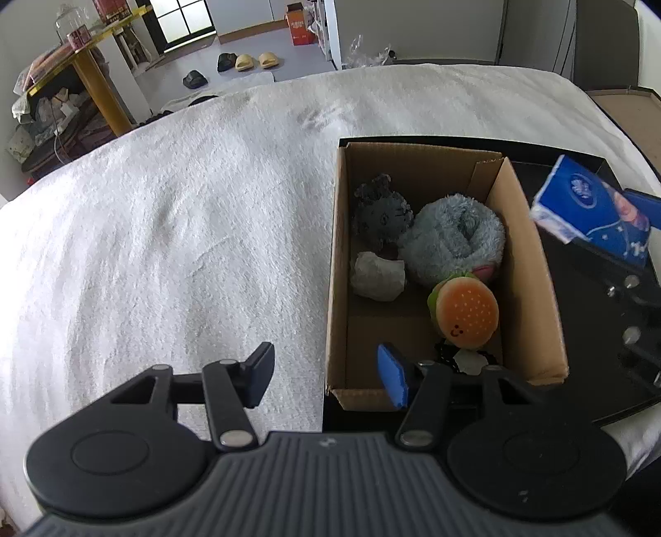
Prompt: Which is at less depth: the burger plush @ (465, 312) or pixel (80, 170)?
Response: the burger plush @ (465, 312)

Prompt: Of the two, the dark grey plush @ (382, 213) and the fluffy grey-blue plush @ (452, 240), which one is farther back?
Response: the dark grey plush

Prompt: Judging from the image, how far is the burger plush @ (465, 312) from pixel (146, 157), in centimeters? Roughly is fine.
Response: 52 centimeters

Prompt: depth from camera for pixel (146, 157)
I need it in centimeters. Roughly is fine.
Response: 43 centimeters

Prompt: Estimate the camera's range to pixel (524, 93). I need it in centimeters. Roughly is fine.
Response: 40 centimeters

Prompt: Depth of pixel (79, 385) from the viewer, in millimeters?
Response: 254 millimeters

